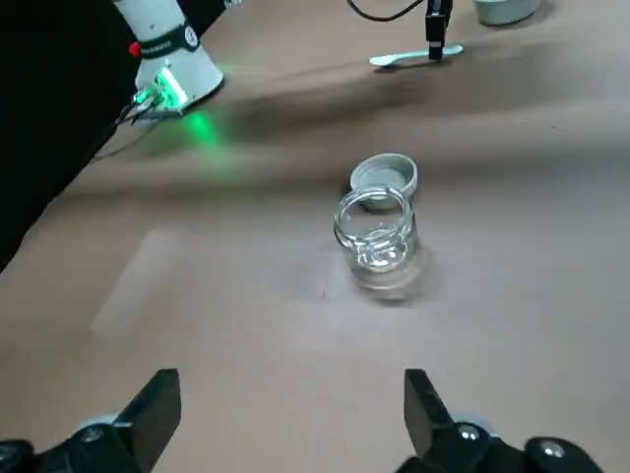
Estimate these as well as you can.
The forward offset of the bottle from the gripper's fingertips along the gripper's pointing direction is 24.3 cm.
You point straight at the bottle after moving 7.0 cm right and 2.7 cm up.
